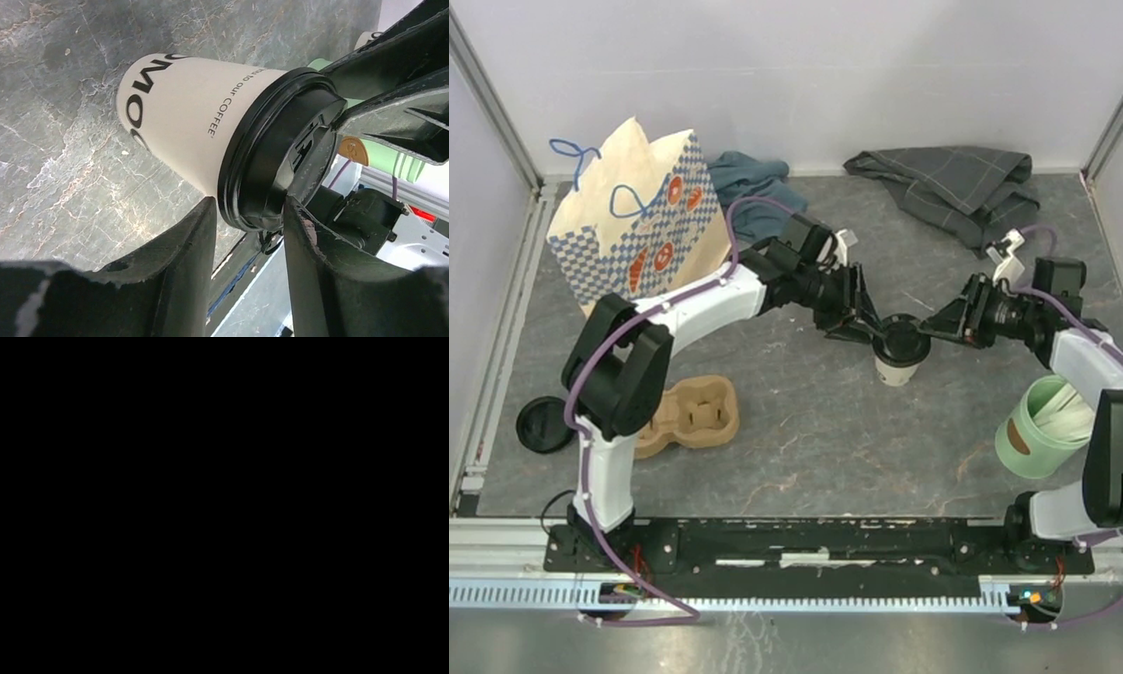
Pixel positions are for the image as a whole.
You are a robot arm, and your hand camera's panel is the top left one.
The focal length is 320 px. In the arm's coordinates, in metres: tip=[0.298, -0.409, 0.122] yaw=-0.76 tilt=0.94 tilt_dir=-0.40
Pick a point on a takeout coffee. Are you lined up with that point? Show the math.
Takeout coffee: pixel (181, 130)
Where the gripper would land if lowered vertically: (188, 169)
Offset right in the image ≈ -0.002 m
Offset up in the image ≈ 0.023 m
Image right, in the arm's axes = (cos(yaw), sin(yaw)) = (cos(-0.76), sin(-0.76)) = (0.725, -0.689)
Image up, in the arm's axes = (-sin(yaw), cos(yaw)) = (0.689, 0.725)
Move = offset right · image right + offset up · image up = -0.002 · (0.725, -0.689) + 0.023 · (0.689, 0.725) = (0.014, 0.018) m
New position = tip + move = (0.298, -0.409) + (0.014, 0.018) = (0.312, -0.391) m
Distance to move = √(0.014² + 0.018²) = 0.023 m
Lined up (within 0.02 m)? 0.023 ≥ 0.02, so no
